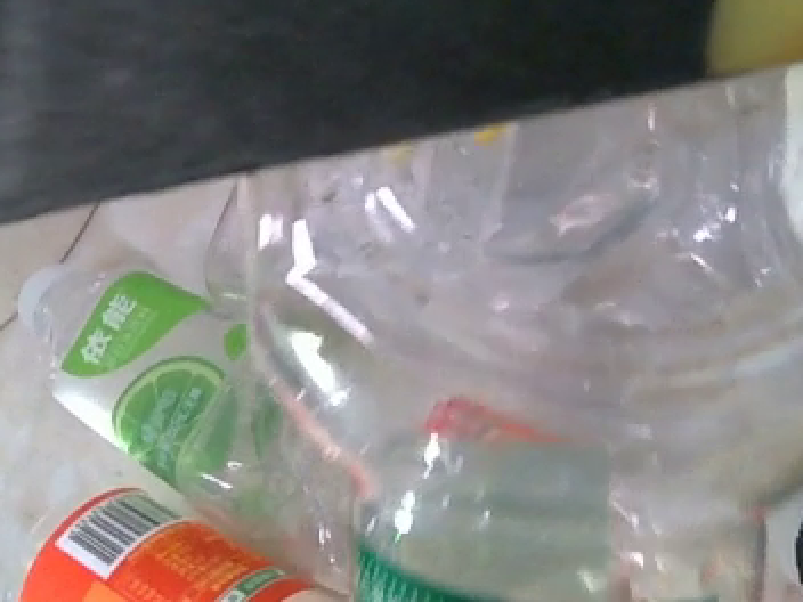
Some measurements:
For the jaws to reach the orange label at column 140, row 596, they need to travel sixty-two millimetres to the left, one hundred thirty-eight millimetres down and one hundred three millimetres forward.
